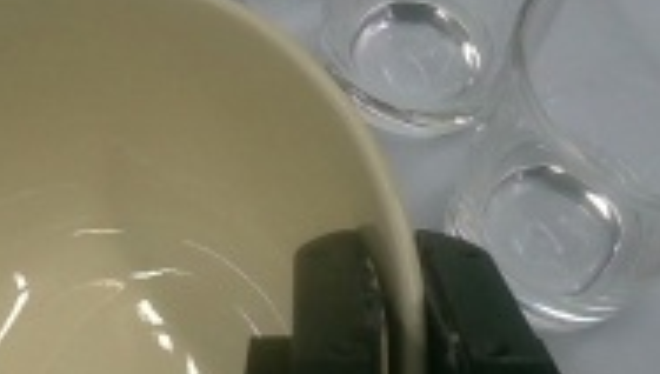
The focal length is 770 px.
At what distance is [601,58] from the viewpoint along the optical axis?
223mm

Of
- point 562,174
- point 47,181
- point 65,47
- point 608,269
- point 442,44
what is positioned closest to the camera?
point 65,47

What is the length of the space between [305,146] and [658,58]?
5.78 inches

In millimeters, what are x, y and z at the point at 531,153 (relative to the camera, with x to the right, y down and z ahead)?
(44, -7, 170)

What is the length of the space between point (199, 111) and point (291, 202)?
2.0 centimetres

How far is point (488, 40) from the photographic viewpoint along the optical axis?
20.9 centimetres

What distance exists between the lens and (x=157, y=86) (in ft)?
0.383

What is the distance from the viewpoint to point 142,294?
5.94 inches

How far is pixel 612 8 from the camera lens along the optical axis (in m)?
0.205

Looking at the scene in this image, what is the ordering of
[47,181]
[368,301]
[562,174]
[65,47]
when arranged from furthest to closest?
[562,174], [47,181], [65,47], [368,301]

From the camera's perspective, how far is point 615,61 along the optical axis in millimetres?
222

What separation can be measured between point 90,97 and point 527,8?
10.0 cm

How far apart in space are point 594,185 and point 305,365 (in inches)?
4.18

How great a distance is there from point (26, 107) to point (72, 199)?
0.079ft

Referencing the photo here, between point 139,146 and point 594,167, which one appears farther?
point 594,167

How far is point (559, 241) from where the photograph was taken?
0.617ft

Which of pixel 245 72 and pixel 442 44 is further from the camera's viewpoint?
pixel 442 44

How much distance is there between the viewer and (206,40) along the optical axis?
103mm

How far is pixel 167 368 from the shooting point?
14.5 centimetres

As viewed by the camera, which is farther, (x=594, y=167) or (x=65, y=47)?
(x=594, y=167)

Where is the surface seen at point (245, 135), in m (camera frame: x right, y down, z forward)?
(-0.013, -0.008, 0.116)

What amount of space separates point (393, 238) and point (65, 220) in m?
0.082

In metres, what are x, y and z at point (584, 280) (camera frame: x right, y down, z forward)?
(0.066, 0.025, 0.201)
